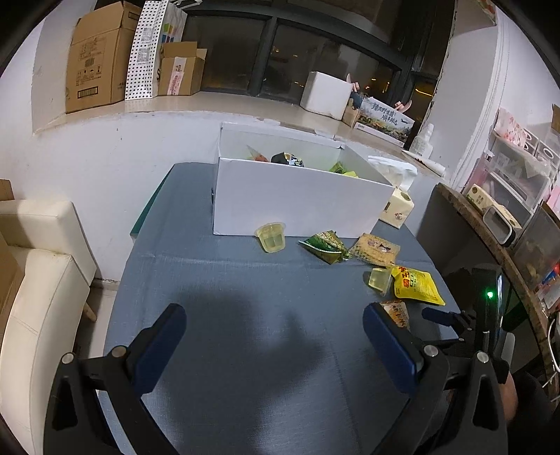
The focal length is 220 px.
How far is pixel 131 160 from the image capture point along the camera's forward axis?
1.398 feet

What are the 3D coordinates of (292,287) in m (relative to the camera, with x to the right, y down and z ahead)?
(0.021, 0.058, 0.274)

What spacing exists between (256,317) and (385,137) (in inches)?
36.61

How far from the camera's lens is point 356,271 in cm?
32.5

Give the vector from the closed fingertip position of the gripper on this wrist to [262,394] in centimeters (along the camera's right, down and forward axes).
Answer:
(-1.3, 11.0, 3.7)

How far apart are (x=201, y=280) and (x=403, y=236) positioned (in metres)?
0.446

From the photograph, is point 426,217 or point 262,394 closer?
point 262,394

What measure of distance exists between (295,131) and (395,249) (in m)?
0.342

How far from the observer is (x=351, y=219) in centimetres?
34.9

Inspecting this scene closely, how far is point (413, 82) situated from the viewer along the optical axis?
72.2cm

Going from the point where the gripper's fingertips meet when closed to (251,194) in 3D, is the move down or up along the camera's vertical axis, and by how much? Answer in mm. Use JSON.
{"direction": "up", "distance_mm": 97}

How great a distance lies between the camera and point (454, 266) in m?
1.055

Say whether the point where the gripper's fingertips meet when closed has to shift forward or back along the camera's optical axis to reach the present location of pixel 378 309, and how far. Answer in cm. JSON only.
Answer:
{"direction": "back", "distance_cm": 3.4}

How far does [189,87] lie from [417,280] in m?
0.859

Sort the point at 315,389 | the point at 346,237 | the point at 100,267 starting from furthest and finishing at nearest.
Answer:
1. the point at 100,267
2. the point at 346,237
3. the point at 315,389

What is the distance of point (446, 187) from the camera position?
57.2cm

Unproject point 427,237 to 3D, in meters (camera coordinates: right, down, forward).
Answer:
(0.701, -0.025, 0.818)

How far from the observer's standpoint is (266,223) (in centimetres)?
31.5

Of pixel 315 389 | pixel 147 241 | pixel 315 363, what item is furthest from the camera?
pixel 147 241

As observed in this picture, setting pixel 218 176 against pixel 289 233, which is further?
pixel 289 233

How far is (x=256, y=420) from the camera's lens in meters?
0.147

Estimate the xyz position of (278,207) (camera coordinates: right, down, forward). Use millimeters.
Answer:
(3, -49, 298)

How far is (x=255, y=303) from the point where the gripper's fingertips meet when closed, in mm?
121

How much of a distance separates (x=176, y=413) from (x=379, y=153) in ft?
2.234

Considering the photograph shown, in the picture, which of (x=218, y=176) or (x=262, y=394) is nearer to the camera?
(x=262, y=394)

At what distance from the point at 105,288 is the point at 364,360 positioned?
1.017 metres

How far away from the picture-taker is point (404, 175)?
415mm
